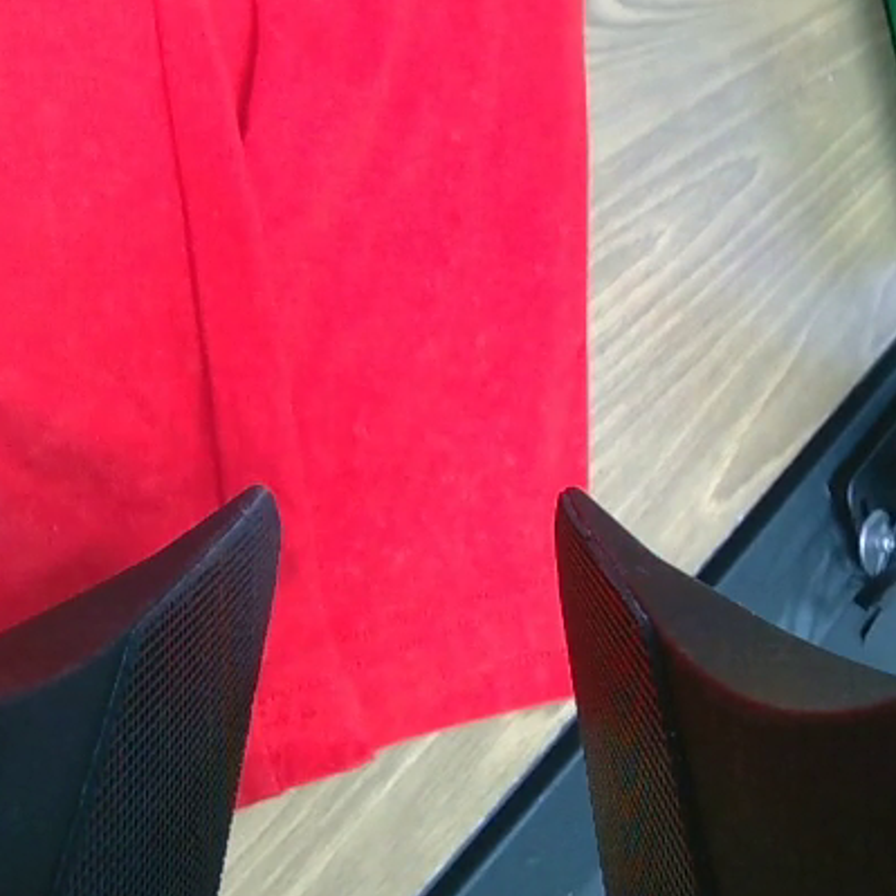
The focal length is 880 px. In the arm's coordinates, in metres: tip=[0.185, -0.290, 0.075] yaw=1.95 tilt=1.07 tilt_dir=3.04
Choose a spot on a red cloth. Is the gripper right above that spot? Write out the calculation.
Red cloth: pixel (156, 171)
Going straight down, the gripper lands at: (248, 485)
Error right in the image ~ -0.022 m
Error up in the image ~ 0.066 m
Image right, in the arm's axes = (cos(yaw), sin(yaw)) = (cos(1.95), sin(1.95)) = (-0.370, 0.929)
Image up, in the arm's axes = (-sin(yaw), cos(yaw)) = (-0.929, -0.370)
Move = error right * image right + error up * image up = -0.022 * (-0.370, 0.929) + 0.066 * (-0.929, -0.370) = (-0.053, -0.045) m
Target = tip + move = (0.185, -0.290) + (-0.053, -0.045) = (0.132, -0.335) m
Distance to move = sqrt((-0.053)**2 + (-0.045)**2) = 0.070 m
Lined up (within 0.02 m)? 0.070 >= 0.02, so no
